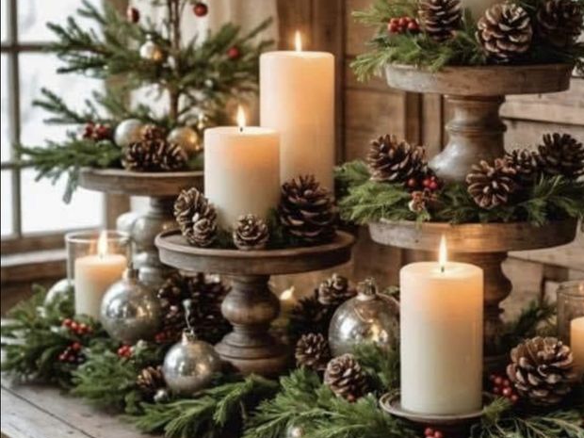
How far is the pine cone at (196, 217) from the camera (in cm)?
203.5
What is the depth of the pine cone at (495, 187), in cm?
184.6
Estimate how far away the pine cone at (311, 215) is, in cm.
205.9
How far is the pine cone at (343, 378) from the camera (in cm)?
190.6
